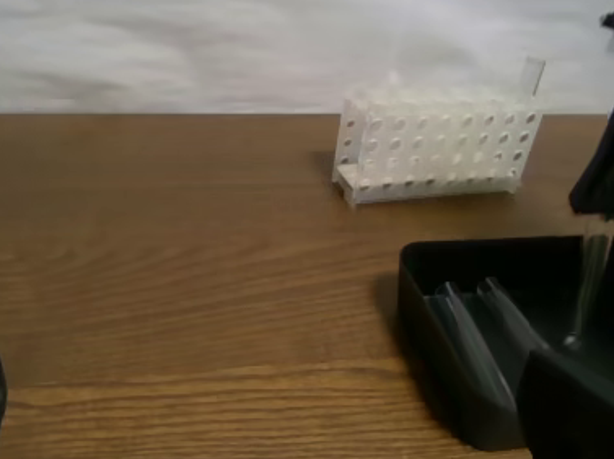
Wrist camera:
[request] Identify whether the tray located at 448,365 is left or right of the gripper in the image.
A. left
B. right
[reply] B. right
[request] how far do the fingers have to go forward to get to the tray located at 448,365
A. 0.079 metres
B. 0.148 metres
[reply] B. 0.148 metres
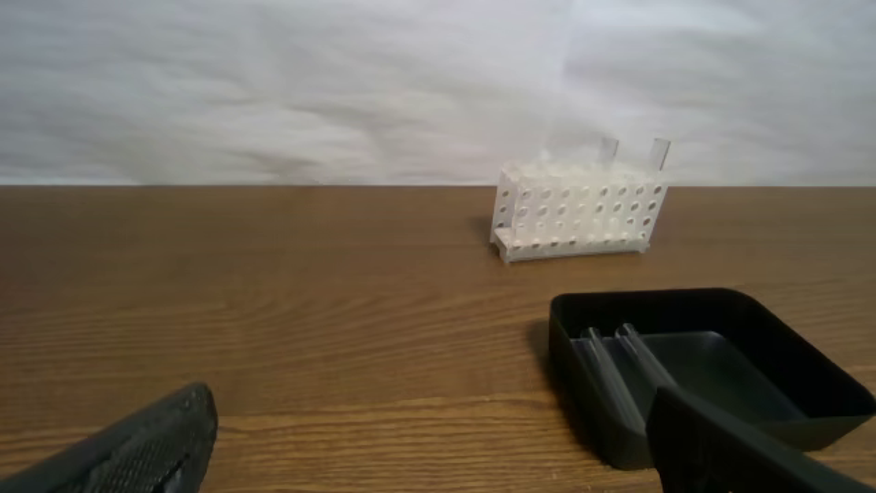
[request] Identify whether the rack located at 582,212 is left or right of the gripper in the image.
A. right
B. left
[reply] A. right
[request] how far do the fingers have to go forward to get to the rack
A. 0.798 metres
B. 0.372 metres
[reply] B. 0.372 metres
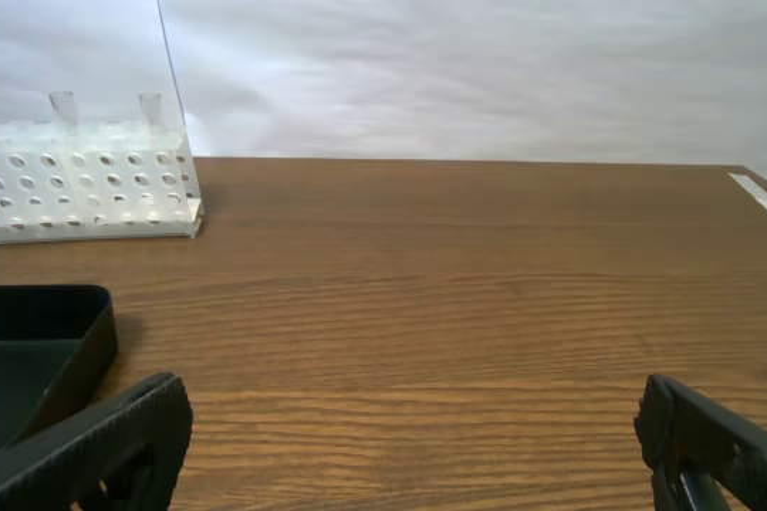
[request] Identify whether the rack located at 83,185 is left or right of the gripper in the image.
A. left
B. right
[reply] A. left
[request] how far do the fingers have to go forward to get to the tray located at 46,334
A. 1.311 metres
B. 0.308 metres
C. 0.636 metres
D. 0.149 metres
[reply] D. 0.149 metres
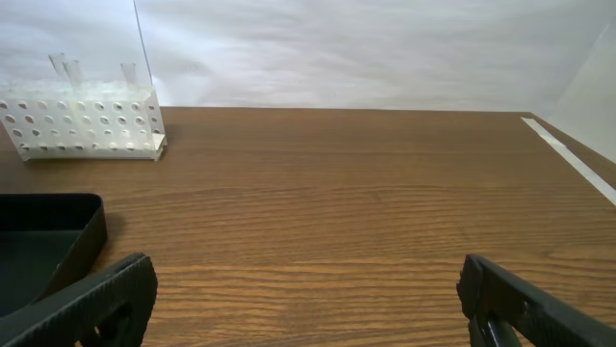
[request] Identify whether the tray located at 58,217 is left or right of the gripper in the image.
A. right
B. left
[reply] B. left
[request] how far do the fingers have to go forward to get to the tray located at 58,217
A. 0.678 metres
B. 1.435 metres
C. 0.321 metres
D. 0.151 metres
[reply] D. 0.151 metres
